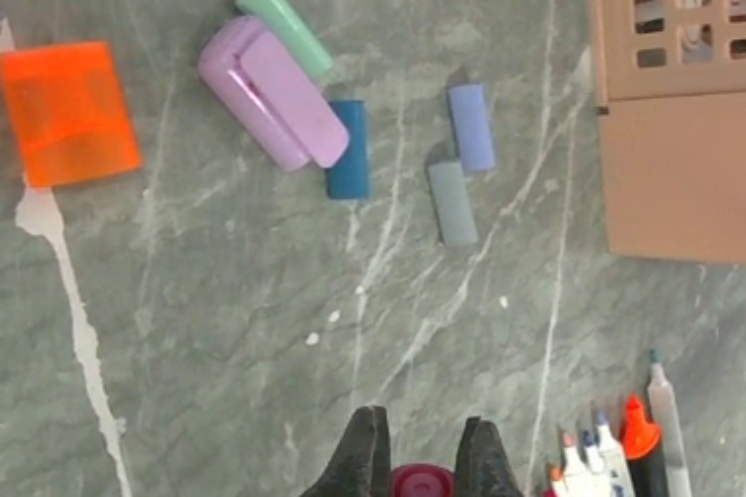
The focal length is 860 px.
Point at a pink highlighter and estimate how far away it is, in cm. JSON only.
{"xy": [251, 71], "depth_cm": 22.5}
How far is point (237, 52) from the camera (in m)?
0.224
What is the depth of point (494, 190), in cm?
32.7
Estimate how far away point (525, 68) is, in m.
0.332
